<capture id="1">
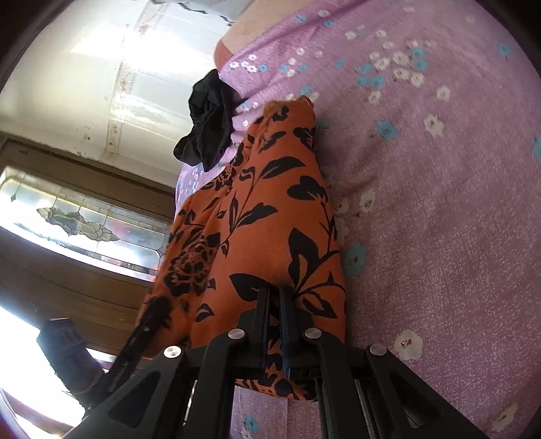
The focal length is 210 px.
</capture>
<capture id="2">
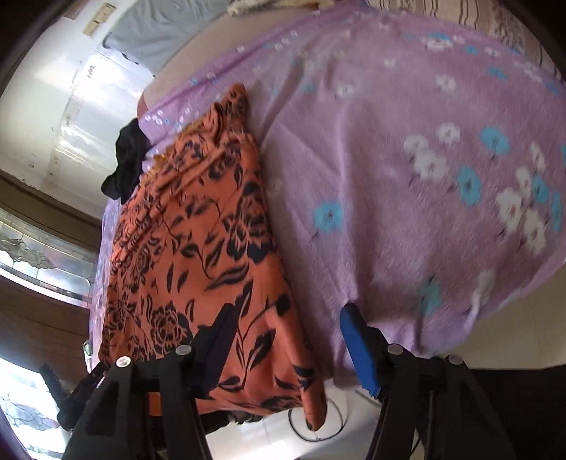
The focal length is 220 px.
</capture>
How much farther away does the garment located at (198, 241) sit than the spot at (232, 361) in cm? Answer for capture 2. 5.9
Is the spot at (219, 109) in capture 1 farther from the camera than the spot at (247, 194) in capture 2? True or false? True.
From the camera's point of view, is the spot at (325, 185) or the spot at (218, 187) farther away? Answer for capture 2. spot at (218, 187)
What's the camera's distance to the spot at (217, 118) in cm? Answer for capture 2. 28.6
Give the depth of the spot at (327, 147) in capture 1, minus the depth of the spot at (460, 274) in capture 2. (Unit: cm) 9.9
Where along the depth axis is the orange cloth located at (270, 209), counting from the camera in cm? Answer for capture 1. 13.6
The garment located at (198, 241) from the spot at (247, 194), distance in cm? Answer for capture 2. 7.4
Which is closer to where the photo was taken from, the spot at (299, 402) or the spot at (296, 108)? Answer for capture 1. spot at (299, 402)
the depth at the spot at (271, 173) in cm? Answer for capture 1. 14.9
